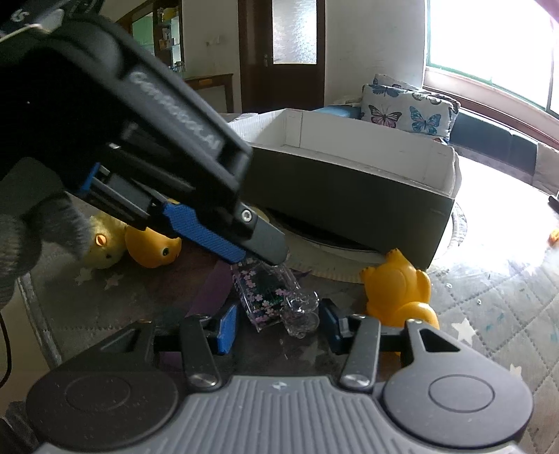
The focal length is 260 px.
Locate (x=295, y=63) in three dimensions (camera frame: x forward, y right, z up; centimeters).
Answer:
(203.7, 16.3, 170.4)

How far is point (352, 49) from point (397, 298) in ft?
6.718

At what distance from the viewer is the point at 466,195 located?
12.23 inches

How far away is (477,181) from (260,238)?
0.470m

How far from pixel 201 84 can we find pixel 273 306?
2.312m

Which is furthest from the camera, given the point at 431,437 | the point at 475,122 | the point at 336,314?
the point at 475,122

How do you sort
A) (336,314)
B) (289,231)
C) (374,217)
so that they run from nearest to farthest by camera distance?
1. (336,314)
2. (374,217)
3. (289,231)

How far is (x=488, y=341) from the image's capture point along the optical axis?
0.133 metres

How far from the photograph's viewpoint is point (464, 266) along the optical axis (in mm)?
196

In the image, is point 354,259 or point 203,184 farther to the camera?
point 354,259

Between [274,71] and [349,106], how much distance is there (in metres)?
1.081

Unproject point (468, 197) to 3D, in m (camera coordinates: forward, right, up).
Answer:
(0.306, 0.283, 0.067)

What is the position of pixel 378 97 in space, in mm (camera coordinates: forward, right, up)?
(1342, 619, 894)

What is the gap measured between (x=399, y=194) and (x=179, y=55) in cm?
342.8

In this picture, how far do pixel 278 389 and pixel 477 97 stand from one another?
258.5 cm

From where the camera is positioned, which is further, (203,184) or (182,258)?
(182,258)

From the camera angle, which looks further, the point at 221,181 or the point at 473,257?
the point at 473,257

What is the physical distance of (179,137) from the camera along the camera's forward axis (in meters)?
0.062

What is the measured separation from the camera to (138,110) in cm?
5.2

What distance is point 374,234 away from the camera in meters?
0.201

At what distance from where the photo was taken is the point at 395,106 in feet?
4.254

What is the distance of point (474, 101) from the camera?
4.456ft

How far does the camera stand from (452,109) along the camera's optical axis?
3.780ft
